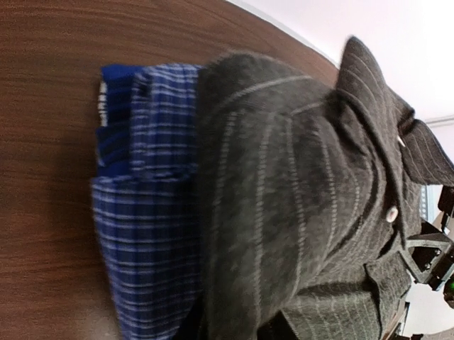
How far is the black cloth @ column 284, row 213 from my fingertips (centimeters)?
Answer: 5
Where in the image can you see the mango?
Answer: mango not found
